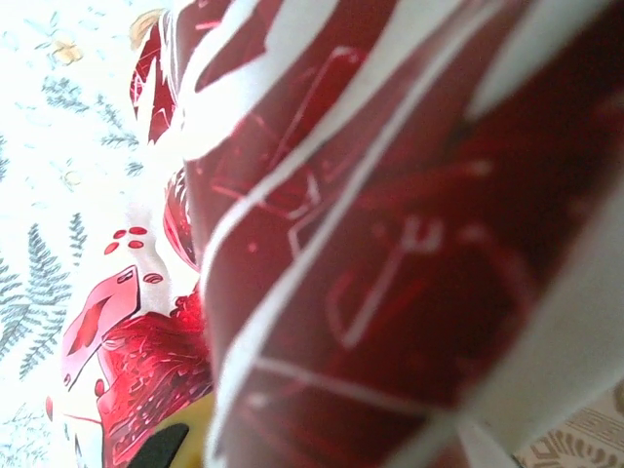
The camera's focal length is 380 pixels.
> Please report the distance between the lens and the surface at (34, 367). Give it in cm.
about 20.1 cm
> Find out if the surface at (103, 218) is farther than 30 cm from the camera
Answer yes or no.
no
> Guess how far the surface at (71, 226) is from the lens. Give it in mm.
about 205 mm
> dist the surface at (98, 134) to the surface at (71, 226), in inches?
about 2.1 in
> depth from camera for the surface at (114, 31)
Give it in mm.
about 207 mm
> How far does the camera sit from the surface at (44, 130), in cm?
about 19.6 cm
